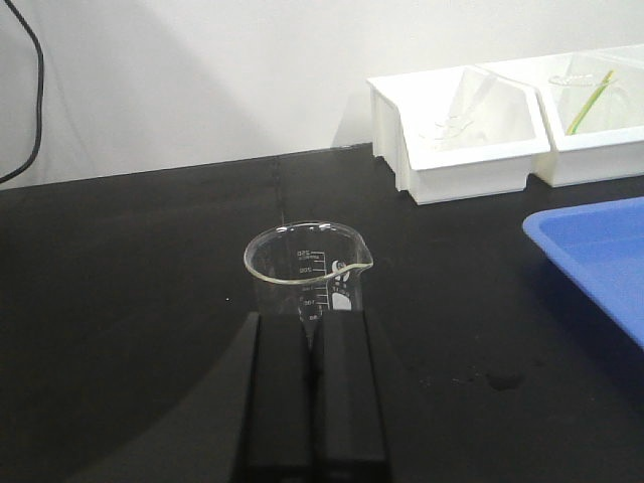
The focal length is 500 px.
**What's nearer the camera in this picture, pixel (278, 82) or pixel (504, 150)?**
Pixel (504, 150).

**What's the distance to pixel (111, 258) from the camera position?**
~55.1cm.

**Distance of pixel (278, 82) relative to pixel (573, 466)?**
~64.0cm.

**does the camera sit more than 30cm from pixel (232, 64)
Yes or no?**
Yes.

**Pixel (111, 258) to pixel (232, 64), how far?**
~36.1cm.

